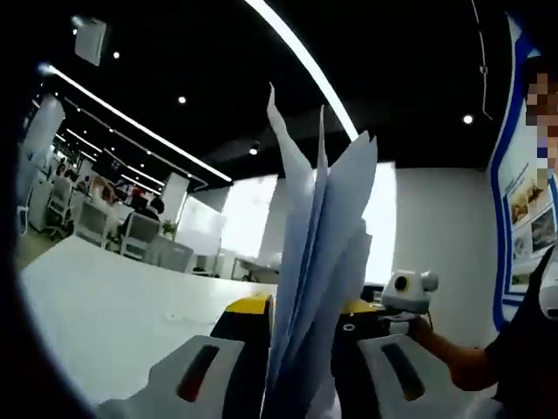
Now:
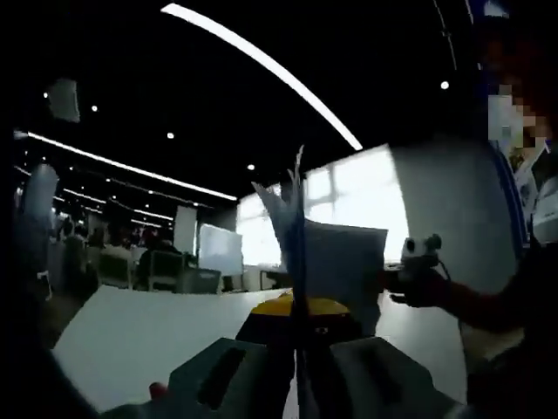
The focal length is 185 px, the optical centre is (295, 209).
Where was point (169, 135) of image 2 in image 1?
[180, 99]
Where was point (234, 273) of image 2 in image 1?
[208, 254]
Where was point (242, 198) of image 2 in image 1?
[237, 181]
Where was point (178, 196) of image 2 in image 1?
[174, 163]
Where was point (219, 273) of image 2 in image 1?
[190, 251]
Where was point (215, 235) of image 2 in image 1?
[199, 211]
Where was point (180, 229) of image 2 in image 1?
[169, 196]
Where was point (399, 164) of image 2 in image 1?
[401, 186]
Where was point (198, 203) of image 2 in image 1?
[192, 175]
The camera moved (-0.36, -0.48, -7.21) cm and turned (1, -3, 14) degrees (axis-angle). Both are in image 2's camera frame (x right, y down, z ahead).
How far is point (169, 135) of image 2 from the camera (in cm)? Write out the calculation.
Same point in image 1: (180, 99)
Lens distortion: too large to triangulate
Depth ≈ 205.1 cm
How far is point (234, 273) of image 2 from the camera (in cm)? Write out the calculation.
Same point in image 1: (208, 254)
Lens distortion: too large to triangulate
Depth ≈ 230.9 cm
